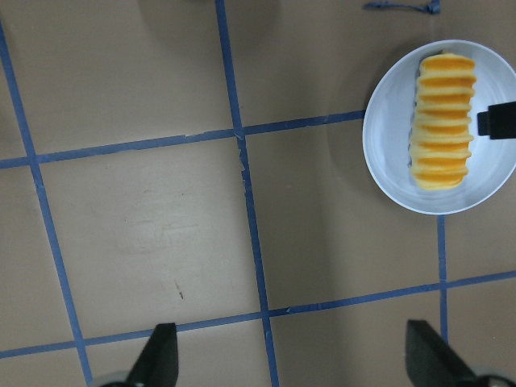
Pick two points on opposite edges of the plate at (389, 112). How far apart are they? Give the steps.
True span: about 19.9 cm
Edges: (439, 41), (439, 214)
Apparent span = 214 - 41 = 173 px
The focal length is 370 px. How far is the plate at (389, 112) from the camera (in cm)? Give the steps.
Distance from the camera = focal length * true span / apparent span = 370 * 19.9 / 173 = 42.6 cm
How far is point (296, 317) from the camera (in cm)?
49.5
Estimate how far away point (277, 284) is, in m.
0.483
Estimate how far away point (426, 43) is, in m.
0.437
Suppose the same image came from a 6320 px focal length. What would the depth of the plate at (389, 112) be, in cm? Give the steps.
Distance from the camera = focal length * true span / apparent span = 6320 * 19.9 / 173 = 727.0 cm
